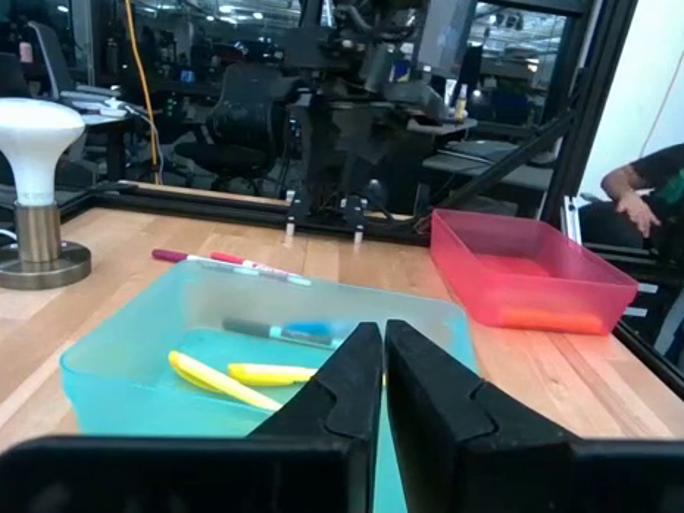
<question>Distance of the point at x=13, y=402 from the lens?</question>
<answer>Roughly 12.9 in</answer>
<question>Which is closer: the point at x=183, y=102, the point at x=522, y=296?</question>
<answer>The point at x=522, y=296</answer>
<question>depth from camera for the point at x=169, y=422</question>
<answer>Roughly 10.4 in</answer>
<question>please estimate depth for the point at x=86, y=269</question>
<answer>Roughly 20.3 in</answer>
<question>Find the distance between the point at x=550, y=61 and the point at x=522, y=296.</question>
<answer>Roughly 146.0 in</answer>
<question>Camera distance of the point at x=550, y=61?</question>
<answer>Roughly 141.8 in</answer>
<question>what's the real distance the point at x=86, y=269 to the point at x=539, y=78</question>
<answer>Roughly 152.1 in</answer>
<question>Where along the depth axis is the point at x=539, y=78, counting from the camera?</question>
<answer>Roughly 143.7 in</answer>
